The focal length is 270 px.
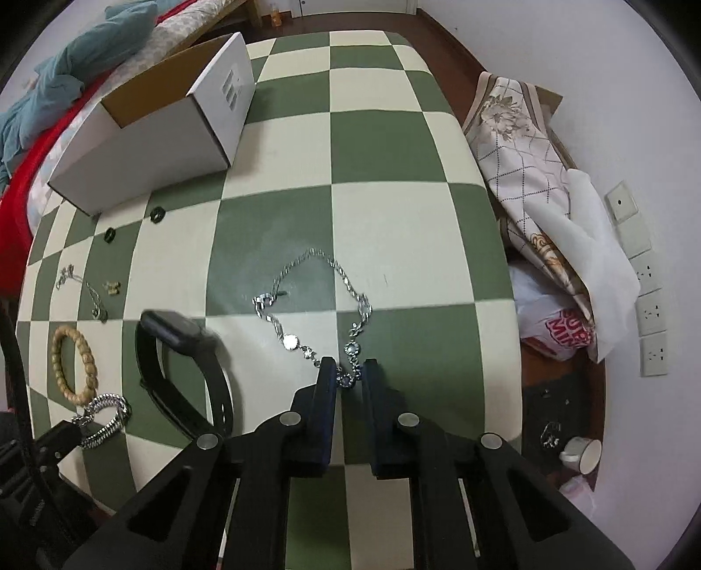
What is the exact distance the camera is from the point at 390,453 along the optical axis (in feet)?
0.22

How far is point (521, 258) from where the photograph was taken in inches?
20.26

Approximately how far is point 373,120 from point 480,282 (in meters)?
0.15

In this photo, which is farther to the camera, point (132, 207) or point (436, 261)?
point (132, 207)

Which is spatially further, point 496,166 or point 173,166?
point 496,166

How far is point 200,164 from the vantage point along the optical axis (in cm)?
15.8

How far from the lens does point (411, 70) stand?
0.663 ft

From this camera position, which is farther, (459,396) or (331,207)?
(331,207)

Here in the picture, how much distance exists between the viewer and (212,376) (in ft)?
0.39

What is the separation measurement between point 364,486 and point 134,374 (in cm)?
16.1

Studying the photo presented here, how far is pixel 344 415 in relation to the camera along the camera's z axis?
12.7 centimetres

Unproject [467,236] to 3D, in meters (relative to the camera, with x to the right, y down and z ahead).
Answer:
(0.072, -0.038, 0.151)

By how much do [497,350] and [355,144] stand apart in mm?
164

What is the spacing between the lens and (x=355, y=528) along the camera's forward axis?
110 millimetres

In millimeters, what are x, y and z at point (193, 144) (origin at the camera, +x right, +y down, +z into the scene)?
(-104, -103, 138)

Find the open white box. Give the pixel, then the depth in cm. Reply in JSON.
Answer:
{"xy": [153, 131], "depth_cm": 11.5}

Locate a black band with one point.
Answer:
(179, 373)

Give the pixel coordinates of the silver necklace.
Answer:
(316, 302)

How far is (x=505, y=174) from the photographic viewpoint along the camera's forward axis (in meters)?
0.45

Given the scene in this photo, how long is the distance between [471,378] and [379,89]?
243 millimetres
